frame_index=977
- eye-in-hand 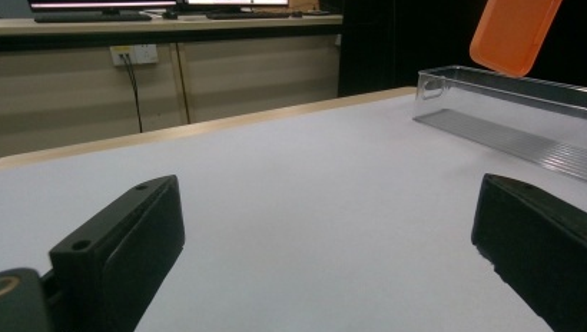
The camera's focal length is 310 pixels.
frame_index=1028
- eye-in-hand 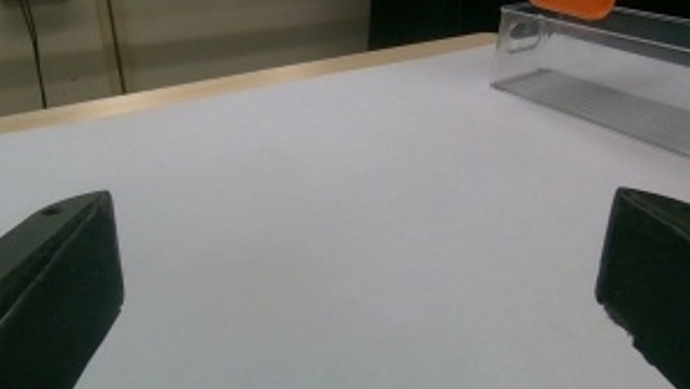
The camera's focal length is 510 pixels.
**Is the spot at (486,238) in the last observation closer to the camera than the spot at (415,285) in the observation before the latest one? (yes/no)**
No.

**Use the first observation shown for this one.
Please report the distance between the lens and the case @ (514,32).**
About 32.0 centimetres.

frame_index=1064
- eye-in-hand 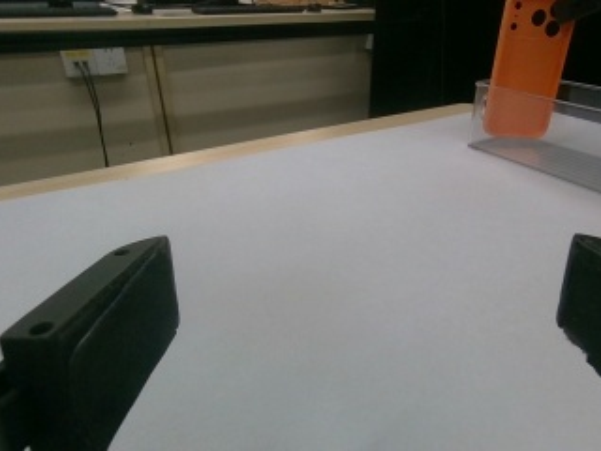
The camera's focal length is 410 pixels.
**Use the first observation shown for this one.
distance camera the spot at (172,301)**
About 19.3 centimetres.

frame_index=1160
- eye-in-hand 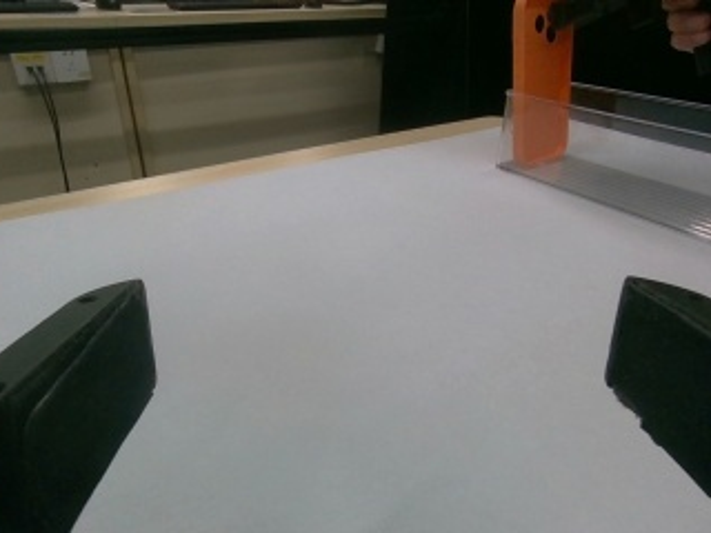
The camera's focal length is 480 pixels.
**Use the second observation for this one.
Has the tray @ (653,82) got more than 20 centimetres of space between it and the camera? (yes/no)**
Yes.

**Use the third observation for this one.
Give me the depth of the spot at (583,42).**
About 97.9 centimetres.

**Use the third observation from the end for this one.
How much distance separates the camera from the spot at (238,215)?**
About 28.7 centimetres.

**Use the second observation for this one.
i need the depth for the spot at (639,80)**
About 39.1 centimetres.

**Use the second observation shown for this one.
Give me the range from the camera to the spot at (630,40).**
About 38.5 centimetres.

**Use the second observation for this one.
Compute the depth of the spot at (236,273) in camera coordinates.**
About 24.5 centimetres.

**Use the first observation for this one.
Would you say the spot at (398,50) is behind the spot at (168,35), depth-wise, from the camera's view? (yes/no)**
Yes.

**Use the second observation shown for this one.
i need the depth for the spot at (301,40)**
About 176.5 centimetres.

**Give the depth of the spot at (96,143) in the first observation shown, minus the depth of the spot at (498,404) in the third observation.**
26.8 centimetres.

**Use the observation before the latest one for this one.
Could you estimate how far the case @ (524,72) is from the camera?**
About 43.8 centimetres.

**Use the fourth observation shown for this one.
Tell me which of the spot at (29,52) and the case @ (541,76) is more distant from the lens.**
The spot at (29,52).

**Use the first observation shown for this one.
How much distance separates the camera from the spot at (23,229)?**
About 25.2 centimetres.

